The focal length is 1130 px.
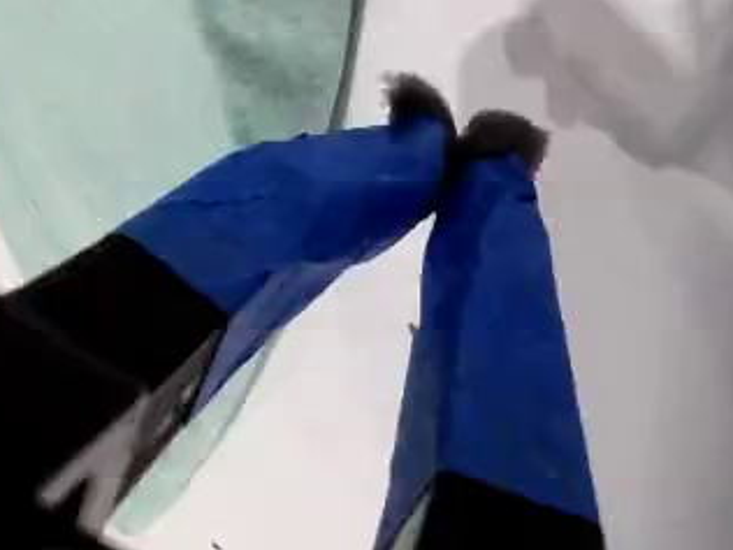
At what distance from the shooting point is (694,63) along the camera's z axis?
0.163m

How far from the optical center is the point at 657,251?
17.8cm

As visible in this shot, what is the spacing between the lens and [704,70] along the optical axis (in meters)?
0.162

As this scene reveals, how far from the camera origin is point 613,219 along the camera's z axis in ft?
0.602

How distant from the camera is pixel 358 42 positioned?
222mm

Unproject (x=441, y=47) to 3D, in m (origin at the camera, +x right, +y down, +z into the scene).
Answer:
(0.014, -0.041, 0.203)

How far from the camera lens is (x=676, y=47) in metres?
0.165

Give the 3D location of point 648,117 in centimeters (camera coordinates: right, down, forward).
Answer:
(4.3, -2.4, 17.2)

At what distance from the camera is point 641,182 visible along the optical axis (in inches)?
6.98

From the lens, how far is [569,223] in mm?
192

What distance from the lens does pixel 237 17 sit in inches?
9.26
